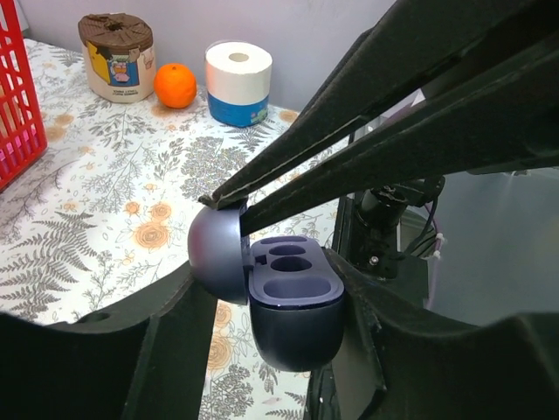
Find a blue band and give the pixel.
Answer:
(234,112)

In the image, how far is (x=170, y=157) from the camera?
0.548 metres

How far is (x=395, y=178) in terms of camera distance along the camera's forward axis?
0.076 metres

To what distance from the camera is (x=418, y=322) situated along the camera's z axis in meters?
0.073

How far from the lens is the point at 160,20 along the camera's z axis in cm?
66.5

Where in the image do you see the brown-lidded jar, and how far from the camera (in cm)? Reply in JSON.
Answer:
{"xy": [115, 57], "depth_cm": 55.2}

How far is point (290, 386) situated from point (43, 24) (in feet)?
2.833

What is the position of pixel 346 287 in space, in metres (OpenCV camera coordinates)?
(0.022, 0.022, 0.101)

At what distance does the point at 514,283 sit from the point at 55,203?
0.656m

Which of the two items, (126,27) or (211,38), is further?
(211,38)

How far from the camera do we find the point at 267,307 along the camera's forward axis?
3.73 inches

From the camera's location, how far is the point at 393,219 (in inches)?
19.07

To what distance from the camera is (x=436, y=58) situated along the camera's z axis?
0.062 meters

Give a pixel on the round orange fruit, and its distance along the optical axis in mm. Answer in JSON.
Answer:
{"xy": [175, 85], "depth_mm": 590}

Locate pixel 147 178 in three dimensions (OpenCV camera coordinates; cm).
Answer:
(-18.8, -5.2, 51.1)

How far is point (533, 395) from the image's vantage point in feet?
0.108

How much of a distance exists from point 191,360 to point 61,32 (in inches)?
34.67

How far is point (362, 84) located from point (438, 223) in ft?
1.772

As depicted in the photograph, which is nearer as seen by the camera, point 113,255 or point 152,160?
point 113,255

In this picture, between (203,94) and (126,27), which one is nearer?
(126,27)
